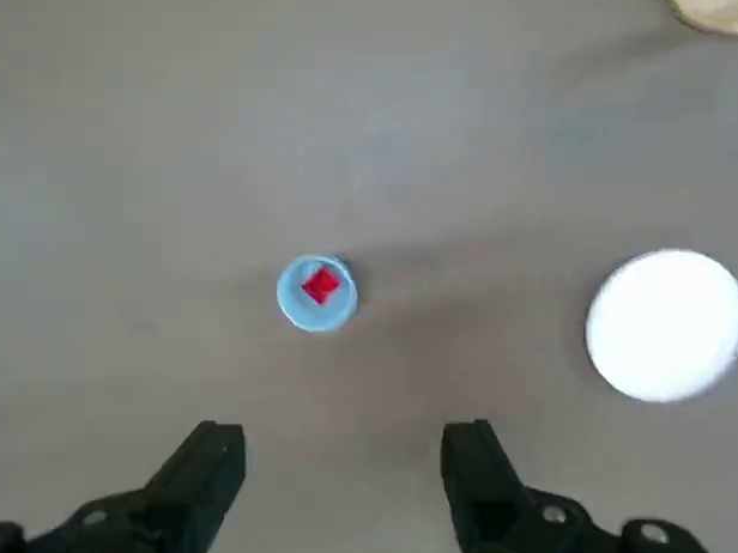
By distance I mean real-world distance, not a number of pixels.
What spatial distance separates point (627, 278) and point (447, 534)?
404 mm

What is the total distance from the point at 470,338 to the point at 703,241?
29.4 cm

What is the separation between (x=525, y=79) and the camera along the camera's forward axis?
0.501 meters

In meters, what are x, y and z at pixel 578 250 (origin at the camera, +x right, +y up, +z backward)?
(0.244, 0.030, -0.536)

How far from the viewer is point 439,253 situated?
539 millimetres

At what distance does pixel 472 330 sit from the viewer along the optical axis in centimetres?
55.6

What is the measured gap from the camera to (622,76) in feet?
1.636

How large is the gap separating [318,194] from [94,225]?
26.2 cm

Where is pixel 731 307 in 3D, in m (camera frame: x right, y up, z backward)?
(0.426, -0.036, -0.532)

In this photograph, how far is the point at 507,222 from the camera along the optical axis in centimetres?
53.1

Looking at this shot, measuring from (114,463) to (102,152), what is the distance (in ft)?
1.280

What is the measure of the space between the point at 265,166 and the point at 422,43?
216mm

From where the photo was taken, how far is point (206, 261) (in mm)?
544

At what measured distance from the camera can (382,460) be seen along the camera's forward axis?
591 millimetres

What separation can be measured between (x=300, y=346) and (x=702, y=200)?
49.9cm

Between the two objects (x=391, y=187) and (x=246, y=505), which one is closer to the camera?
(x=391, y=187)

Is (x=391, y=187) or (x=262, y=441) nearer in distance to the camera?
(x=391, y=187)

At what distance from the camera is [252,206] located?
53.1 cm

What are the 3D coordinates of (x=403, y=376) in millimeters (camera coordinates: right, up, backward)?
(42, -123, -568)

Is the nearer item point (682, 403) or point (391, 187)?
point (391, 187)

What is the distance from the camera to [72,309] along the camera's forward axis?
1.826ft
